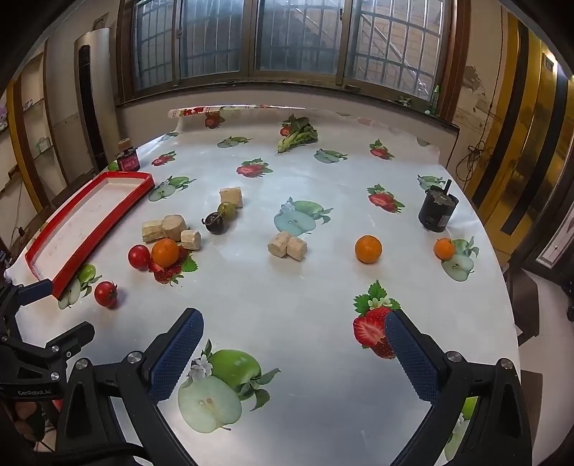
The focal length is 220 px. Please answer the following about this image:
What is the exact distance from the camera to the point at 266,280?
24.7 cm

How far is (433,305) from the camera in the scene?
23.2 cm

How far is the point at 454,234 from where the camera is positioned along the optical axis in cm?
32.1

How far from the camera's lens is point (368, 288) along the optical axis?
0.813ft

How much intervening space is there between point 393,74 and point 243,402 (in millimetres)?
1682

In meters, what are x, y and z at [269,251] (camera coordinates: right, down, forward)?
(-0.029, 0.006, 0.277)

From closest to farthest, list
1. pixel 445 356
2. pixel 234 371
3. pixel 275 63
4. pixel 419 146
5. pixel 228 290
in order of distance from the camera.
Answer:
pixel 445 356 < pixel 234 371 < pixel 228 290 < pixel 419 146 < pixel 275 63

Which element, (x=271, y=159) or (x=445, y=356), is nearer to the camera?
(x=445, y=356)

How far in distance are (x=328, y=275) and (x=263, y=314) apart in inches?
3.57

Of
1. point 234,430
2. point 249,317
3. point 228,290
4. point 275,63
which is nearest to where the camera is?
point 234,430

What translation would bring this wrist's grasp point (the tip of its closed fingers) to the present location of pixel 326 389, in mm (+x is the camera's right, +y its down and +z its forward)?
(29, 92, 38)

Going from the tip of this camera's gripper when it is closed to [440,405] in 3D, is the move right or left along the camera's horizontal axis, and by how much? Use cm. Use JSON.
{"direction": "right", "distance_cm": 4.3}

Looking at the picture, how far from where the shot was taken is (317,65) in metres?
1.098

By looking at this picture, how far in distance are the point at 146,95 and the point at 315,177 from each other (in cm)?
207.0

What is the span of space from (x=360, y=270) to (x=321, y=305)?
0.073 m

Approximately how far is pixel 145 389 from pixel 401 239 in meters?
0.346

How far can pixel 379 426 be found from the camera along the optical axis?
13.8cm

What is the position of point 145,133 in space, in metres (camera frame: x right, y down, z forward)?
(-1.346, -1.036, 1.495)

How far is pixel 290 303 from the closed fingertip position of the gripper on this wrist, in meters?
0.103

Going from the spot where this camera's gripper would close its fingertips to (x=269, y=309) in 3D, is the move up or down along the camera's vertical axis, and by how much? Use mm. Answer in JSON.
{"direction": "down", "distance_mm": 28}

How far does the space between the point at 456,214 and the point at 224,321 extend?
43.5 centimetres

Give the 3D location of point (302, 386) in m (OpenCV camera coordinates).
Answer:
(0.009, 0.125, 0.169)

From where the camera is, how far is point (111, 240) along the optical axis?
27.0 cm

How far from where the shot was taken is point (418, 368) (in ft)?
0.222

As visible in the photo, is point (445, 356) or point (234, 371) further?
point (234, 371)

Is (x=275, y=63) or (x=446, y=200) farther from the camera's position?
(x=275, y=63)

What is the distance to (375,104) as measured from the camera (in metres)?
1.026
